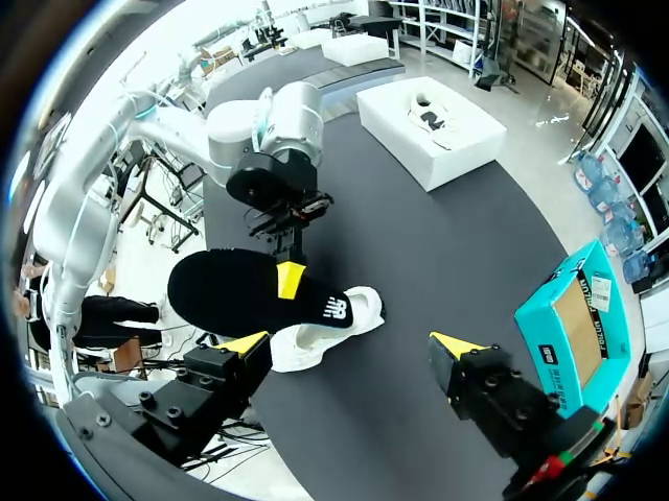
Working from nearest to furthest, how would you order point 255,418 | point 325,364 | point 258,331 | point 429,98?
point 258,331, point 325,364, point 429,98, point 255,418

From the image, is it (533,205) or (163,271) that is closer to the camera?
(533,205)

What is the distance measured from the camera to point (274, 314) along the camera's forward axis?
20.7 cm

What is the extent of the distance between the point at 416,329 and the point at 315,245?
1.044ft

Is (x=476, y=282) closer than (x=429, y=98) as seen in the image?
Yes

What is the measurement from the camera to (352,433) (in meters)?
0.381

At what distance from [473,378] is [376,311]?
34.2cm

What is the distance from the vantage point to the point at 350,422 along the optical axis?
15.46 inches

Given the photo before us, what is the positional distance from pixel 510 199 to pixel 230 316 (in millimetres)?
706

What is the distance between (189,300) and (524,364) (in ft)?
2.088

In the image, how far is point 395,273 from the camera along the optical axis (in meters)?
0.496

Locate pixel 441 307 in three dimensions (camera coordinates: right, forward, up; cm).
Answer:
(20.4, 45.2, -11.3)

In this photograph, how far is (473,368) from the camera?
67 millimetres

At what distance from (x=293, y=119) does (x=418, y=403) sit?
580mm

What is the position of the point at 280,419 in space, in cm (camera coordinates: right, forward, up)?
(-17.1, 41.3, -40.1)

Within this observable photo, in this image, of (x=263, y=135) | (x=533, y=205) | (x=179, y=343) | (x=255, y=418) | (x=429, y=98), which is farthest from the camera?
(x=179, y=343)

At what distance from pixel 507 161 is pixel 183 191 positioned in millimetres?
2856

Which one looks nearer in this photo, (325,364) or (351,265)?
(325,364)

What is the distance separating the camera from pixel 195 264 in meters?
0.150

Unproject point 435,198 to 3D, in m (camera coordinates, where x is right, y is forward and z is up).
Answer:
(0.229, 0.545, 0.156)

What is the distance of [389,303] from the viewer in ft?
1.560

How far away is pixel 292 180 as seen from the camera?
0.763 feet

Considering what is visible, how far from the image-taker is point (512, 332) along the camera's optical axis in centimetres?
39.5
